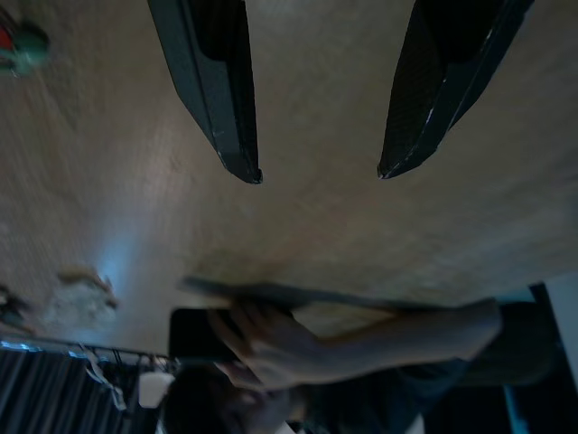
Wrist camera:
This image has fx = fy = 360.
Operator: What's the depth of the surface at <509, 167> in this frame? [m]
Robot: 0.207 m
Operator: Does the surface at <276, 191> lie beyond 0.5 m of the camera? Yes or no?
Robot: no
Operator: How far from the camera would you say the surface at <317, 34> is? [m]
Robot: 0.143 m
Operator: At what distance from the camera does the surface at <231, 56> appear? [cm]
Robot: 6.6 cm
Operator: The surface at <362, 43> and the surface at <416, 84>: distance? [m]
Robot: 0.079 m
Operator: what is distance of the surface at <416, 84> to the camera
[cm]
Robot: 7.9 cm
